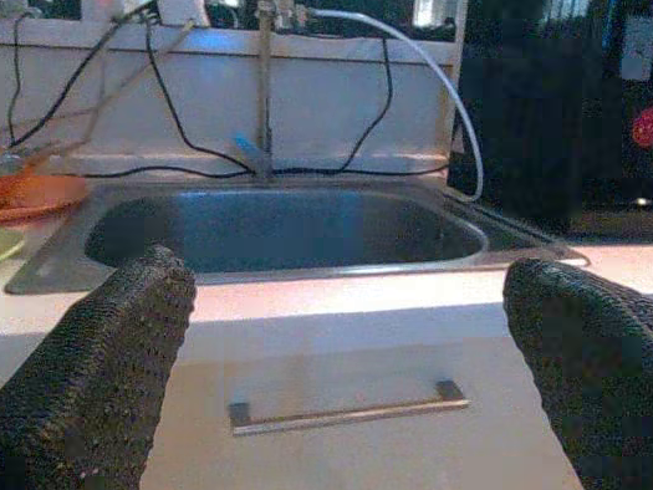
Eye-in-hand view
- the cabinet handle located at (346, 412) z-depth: 16.2 inches.
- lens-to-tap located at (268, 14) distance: 24.3 inches.
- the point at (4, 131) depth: 28.8 inches.
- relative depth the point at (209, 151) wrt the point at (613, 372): 29.8 inches.
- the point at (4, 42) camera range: 27.3 inches.
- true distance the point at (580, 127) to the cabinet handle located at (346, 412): 15.7 inches.
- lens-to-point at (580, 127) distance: 22.0 inches.
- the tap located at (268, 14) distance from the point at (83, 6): 13.3 inches.
